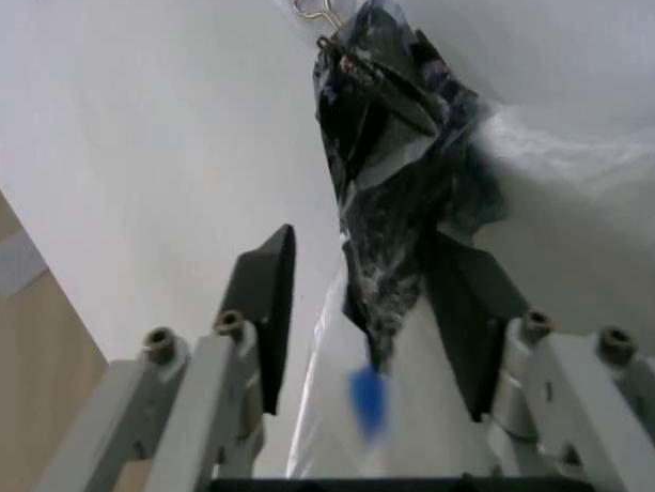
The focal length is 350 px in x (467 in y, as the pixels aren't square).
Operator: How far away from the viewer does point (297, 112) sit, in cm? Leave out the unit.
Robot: 17.8
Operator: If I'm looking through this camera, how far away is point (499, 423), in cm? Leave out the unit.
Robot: 9.2
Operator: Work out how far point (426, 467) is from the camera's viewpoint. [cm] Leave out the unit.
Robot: 16.5
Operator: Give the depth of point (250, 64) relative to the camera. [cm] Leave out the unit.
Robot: 18.8
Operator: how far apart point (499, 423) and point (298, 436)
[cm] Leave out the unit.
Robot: 23.3
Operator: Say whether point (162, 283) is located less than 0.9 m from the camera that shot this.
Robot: Yes.
